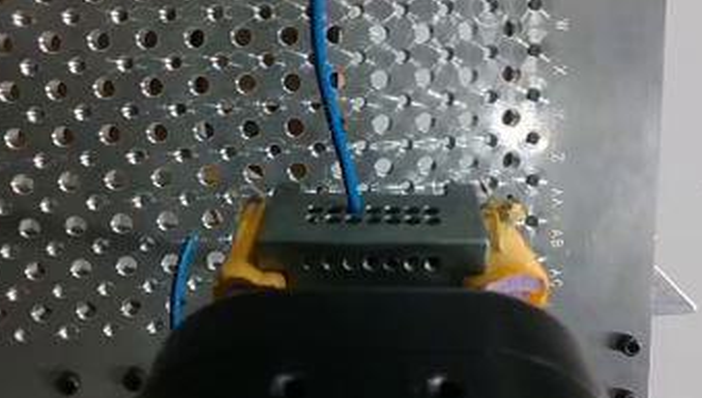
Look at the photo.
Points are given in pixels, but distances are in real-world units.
Question: how far is it the spot at pixel [177, 5] to the spot at pixel [145, 268]
Answer in a sentence.
Answer: My estimate is 12.5 cm.

Question: So how far is the spot at pixel [394, 102] from the spot at pixel [475, 150]? Tell me briefly.
Answer: Straight line: 4.7 cm.

Question: Is the separation between the spot at pixel [475, 150] and the camera under 70 cm? Return a boolean.
Answer: True

Question: depth from camera for the spot at pixel [394, 102]
Answer in a sentence.
Answer: The spot at pixel [394, 102] sits about 29.8 cm away.

Question: how far the spot at pixel [108, 380] from the spot at pixel [222, 210]
Tell me briefly.
Answer: 10.2 cm

Question: At what distance from the camera does the spot at pixel [145, 268] appear? Tell me briefly.
Answer: About 30.9 cm.

Question: What distance is the spot at pixel [108, 380] from the camera at? Tell me briefly.
Answer: Close to 31.5 cm.

